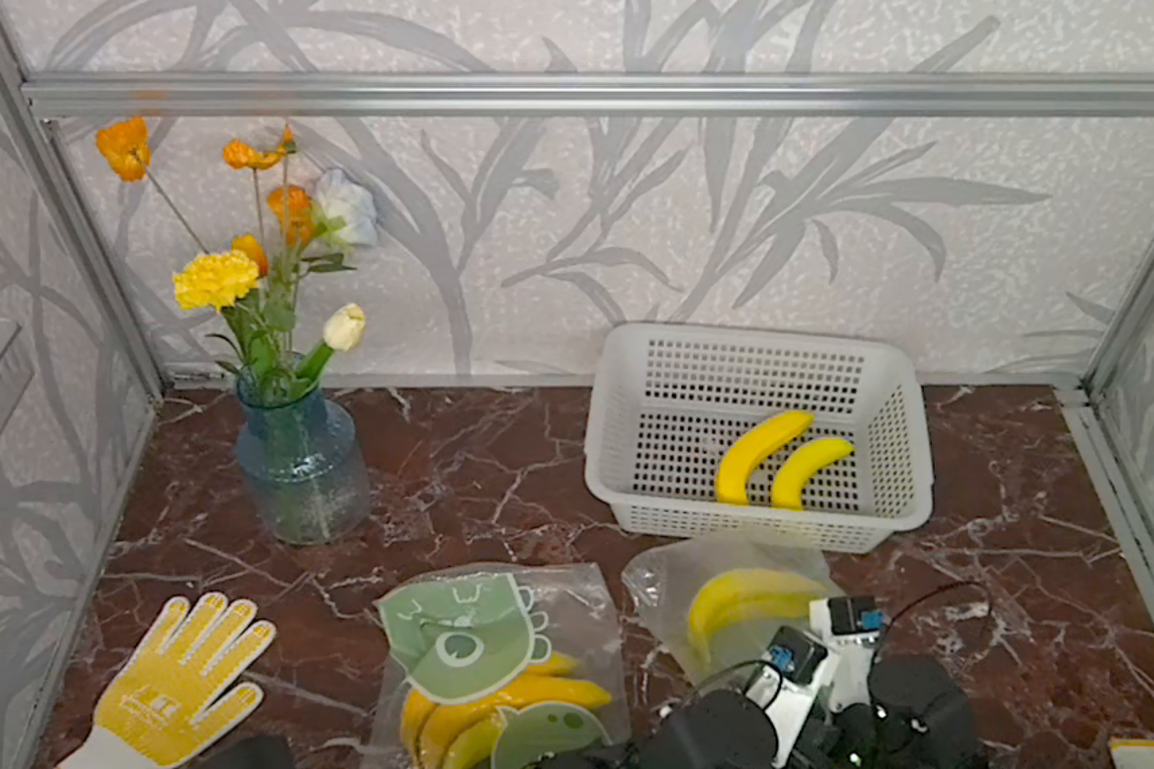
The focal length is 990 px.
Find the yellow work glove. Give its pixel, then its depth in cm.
(182, 690), 95.8 cm
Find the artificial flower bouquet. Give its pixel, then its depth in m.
(253, 284), 0.879 m
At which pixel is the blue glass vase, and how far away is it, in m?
(300, 465), 1.003 m
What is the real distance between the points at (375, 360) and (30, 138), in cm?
43.9
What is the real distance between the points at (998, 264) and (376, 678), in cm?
83.6
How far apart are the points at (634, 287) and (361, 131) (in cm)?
35.4
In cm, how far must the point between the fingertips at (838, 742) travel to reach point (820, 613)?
10.3
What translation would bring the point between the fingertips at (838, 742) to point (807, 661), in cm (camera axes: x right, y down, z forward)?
-4.7, -8.3, -10.3
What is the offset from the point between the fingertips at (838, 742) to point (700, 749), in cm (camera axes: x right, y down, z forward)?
-13.0, -4.9, -19.0
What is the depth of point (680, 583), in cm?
96.4
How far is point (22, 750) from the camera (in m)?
0.985
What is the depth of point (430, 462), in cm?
116.0
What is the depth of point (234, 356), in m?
0.928
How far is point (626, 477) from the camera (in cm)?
112.8
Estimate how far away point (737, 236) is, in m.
1.124
